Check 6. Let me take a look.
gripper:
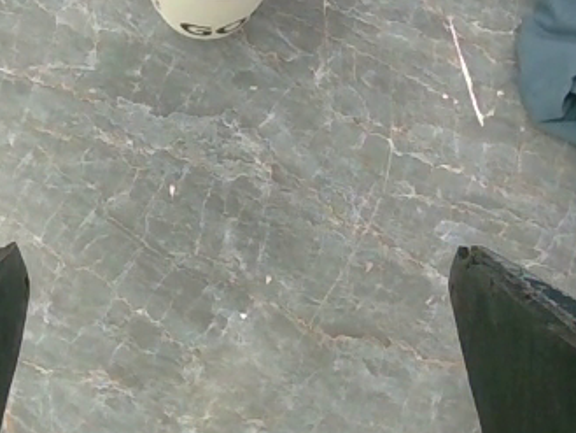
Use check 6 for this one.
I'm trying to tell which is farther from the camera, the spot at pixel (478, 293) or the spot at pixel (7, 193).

My answer is the spot at pixel (7, 193).

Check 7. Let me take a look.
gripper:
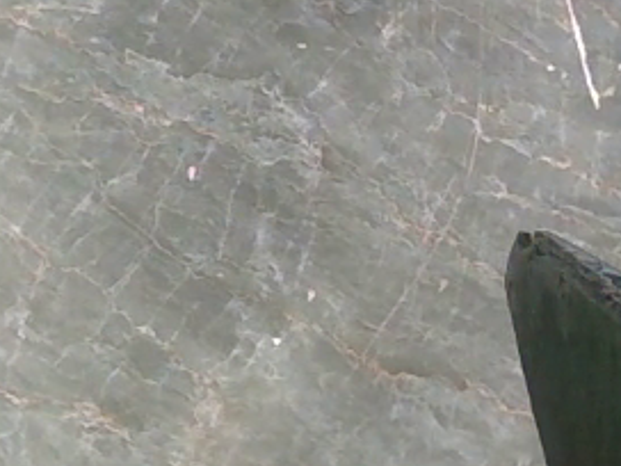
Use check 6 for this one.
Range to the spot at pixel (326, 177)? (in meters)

Close to 0.435 m.

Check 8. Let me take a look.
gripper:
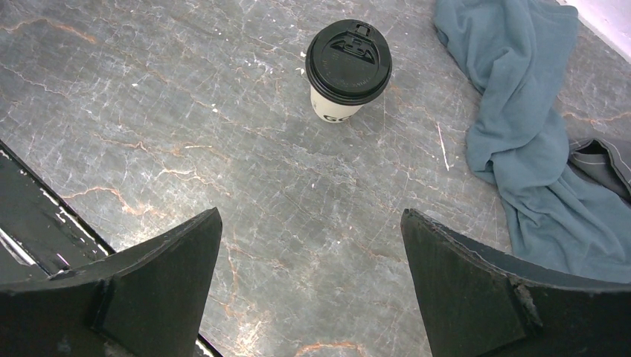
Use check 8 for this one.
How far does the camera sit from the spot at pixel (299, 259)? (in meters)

Its depth is about 0.403 m.

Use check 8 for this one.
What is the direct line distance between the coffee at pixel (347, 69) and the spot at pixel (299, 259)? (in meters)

That's roughly 0.231 m.

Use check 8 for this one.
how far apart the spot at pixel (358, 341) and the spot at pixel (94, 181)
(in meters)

It's about 0.381 m.

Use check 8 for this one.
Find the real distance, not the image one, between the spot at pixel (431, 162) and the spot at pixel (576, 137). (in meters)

Best guess: 0.225 m.

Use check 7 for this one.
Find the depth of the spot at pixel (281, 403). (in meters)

Depth: 0.421 m.

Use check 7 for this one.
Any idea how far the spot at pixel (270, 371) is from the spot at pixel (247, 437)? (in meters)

Best guess: 0.029 m.

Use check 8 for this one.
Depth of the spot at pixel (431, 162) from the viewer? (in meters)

Its depth is about 0.438 m.

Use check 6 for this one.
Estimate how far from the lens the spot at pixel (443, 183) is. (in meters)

0.446 m from the camera.

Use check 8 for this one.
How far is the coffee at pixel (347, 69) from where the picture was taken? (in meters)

Around 0.321 m.

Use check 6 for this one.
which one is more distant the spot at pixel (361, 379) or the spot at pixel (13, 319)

The spot at pixel (361, 379) sits farther back.

